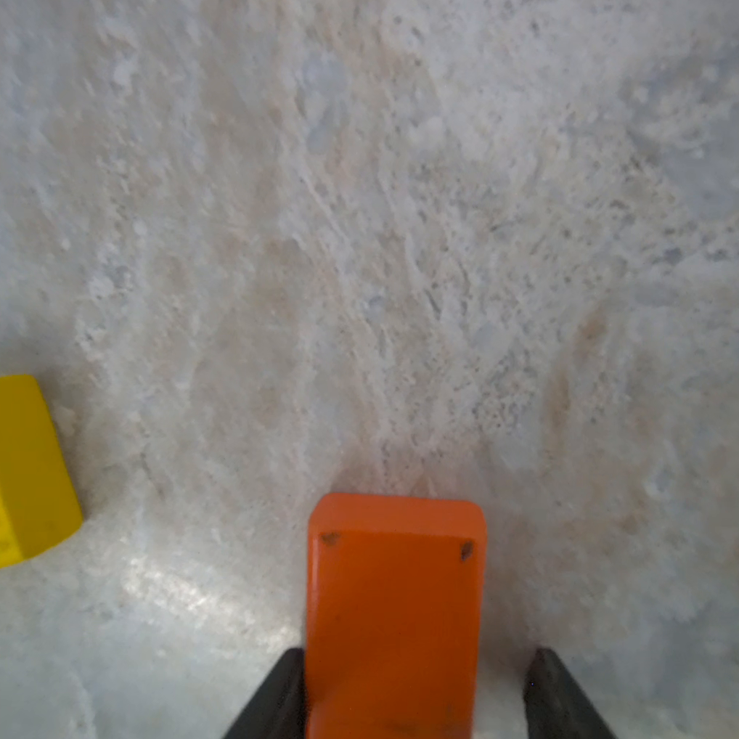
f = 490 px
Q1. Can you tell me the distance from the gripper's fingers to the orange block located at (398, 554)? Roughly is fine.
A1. roughly 3 cm

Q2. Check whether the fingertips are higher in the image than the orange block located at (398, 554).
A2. no

